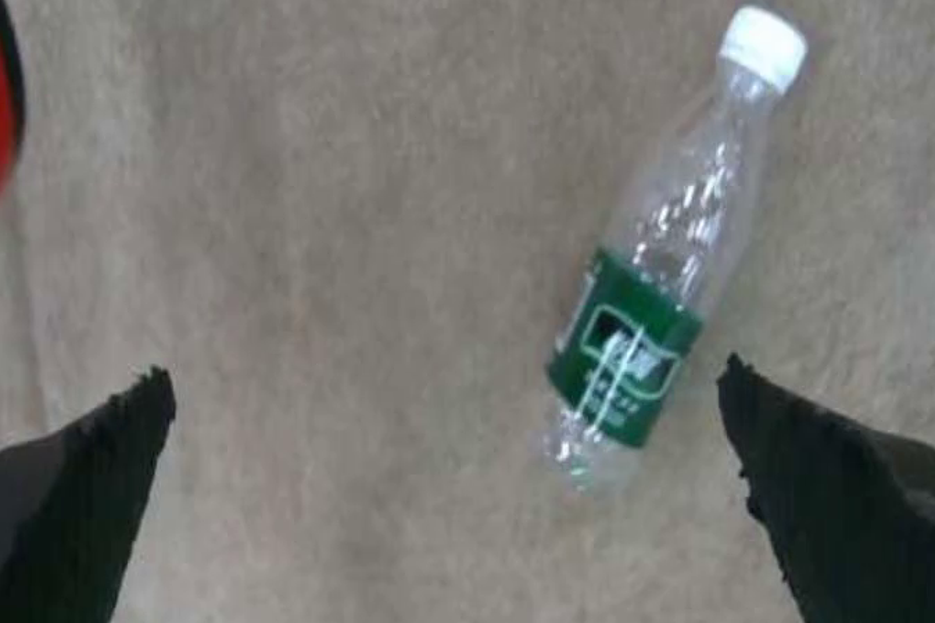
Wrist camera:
Query: Set the gripper width for the bottle: how wide is it?
[a] 3 cm
[b] 6 cm
[c] 21 cm
[d] 11 cm
Result: [b]
Query: Please tell me the depth of the bottle as seen from the camera.
[a] 31 cm
[b] 10 cm
[c] 18 cm
[d] 6 cm
Result: [a]
